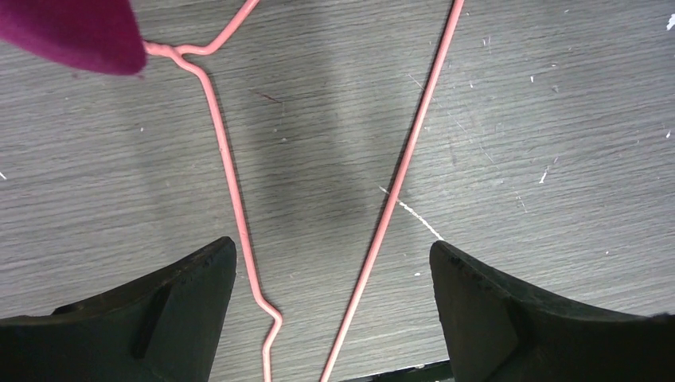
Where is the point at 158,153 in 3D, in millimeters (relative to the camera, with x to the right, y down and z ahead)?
(-93, -21, 178)

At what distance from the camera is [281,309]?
0.21 m

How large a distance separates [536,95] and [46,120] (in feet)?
0.84

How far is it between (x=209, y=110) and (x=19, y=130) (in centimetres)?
9.4

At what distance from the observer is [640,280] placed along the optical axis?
0.23 m

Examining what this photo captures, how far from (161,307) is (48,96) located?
14.9 cm

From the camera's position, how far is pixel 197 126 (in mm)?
177

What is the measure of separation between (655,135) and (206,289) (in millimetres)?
256

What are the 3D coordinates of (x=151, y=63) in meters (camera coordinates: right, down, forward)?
(-0.091, -0.064, 0.167)

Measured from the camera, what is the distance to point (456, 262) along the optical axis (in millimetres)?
111

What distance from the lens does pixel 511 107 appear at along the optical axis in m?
0.19

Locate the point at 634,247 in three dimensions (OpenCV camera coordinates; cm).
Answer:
(19.2, 3.5, 22.0)

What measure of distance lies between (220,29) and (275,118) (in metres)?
0.05

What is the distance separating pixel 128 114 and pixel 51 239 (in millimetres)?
83

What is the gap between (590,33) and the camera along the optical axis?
7.18 inches

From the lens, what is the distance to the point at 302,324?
0.695ft

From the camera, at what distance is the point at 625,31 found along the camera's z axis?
18.4 centimetres

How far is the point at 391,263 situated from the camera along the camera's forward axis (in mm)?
207
